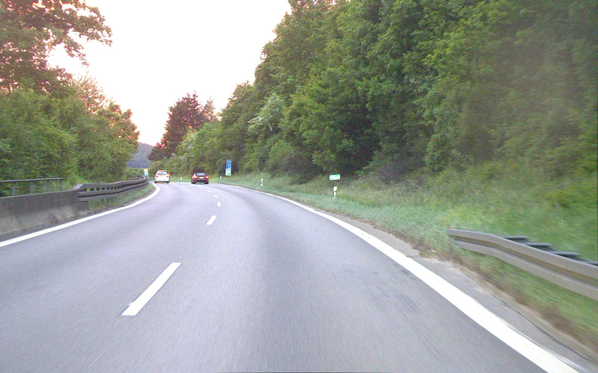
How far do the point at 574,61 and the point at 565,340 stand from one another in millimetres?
21457

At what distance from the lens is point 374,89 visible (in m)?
57.3

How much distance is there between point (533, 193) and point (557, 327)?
1668 centimetres

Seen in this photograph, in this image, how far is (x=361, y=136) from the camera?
68.5 m

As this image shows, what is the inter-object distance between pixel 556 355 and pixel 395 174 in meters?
46.2

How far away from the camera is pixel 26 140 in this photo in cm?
3945

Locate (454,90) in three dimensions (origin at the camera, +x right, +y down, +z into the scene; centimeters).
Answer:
(641, -373, 4337)

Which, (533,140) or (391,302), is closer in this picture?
(391,302)

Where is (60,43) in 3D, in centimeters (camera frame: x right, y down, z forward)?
(-1019, -596, 4601)

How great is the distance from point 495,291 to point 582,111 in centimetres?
1602

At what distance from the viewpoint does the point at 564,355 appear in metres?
9.43

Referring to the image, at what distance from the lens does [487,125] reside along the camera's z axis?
42.6 meters

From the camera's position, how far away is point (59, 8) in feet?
140

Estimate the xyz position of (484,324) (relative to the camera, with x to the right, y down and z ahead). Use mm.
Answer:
(1971, 1483, 11194)

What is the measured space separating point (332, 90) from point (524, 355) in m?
60.1

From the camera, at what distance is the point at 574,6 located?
29607mm

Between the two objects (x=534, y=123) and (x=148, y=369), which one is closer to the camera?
(x=148, y=369)

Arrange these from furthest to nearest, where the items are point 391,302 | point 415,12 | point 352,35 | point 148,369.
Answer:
point 352,35 > point 415,12 > point 391,302 > point 148,369

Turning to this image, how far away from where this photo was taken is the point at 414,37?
5437 cm

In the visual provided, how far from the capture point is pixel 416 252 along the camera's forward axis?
66.5ft

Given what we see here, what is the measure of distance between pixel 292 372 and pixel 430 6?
4986 cm

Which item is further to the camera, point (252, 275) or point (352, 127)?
point (352, 127)

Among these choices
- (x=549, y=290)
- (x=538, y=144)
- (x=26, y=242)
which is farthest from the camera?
(x=538, y=144)
